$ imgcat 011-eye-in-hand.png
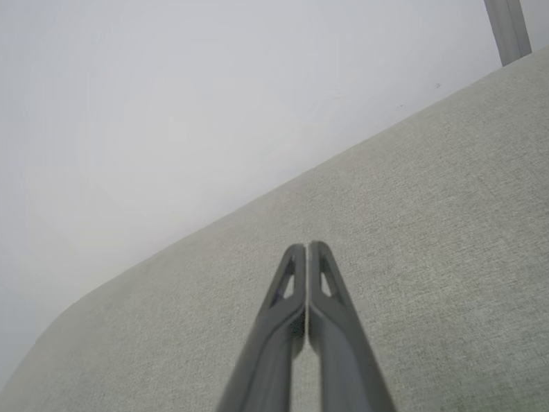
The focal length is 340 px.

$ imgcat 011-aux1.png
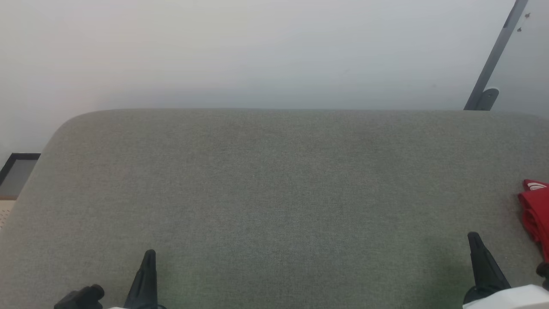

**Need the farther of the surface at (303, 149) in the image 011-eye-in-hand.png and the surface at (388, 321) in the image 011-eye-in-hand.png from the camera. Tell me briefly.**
The more distant is the surface at (303, 149) in the image 011-eye-in-hand.png.

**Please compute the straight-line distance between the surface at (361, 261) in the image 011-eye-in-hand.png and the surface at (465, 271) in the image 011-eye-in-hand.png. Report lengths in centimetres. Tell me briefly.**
7.9 centimeters

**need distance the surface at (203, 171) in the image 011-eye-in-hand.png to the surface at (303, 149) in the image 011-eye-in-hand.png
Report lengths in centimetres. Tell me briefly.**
It's about 19.6 centimeters.

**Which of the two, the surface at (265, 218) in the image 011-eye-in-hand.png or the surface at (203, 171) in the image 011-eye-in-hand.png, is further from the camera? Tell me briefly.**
The surface at (203, 171) in the image 011-eye-in-hand.png is further.

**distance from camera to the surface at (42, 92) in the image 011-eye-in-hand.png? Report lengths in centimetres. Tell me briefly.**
About 58.4 centimeters.

